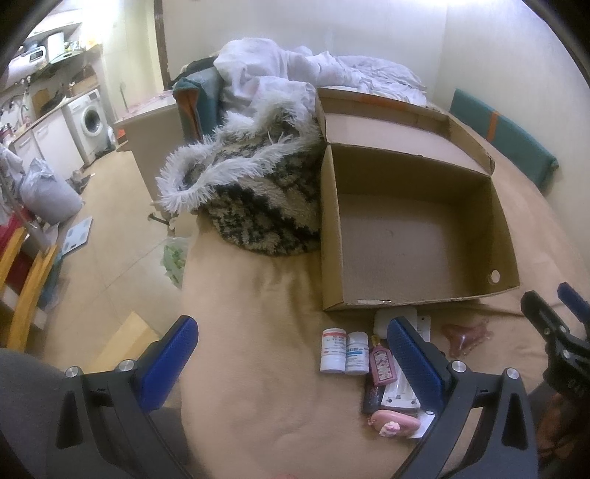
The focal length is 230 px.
nearer item, the spot at (178, 160) vs the pink perfume bottle @ (383, 362) - the pink perfume bottle @ (383, 362)
the spot at (311, 167) distance from viewpoint - 12.2 in
the bed @ (257, 368) depth (from camera) - 8.9 in
Distance (the pink perfume bottle @ (383, 362), the bed @ (257, 368)) - 5.4 in
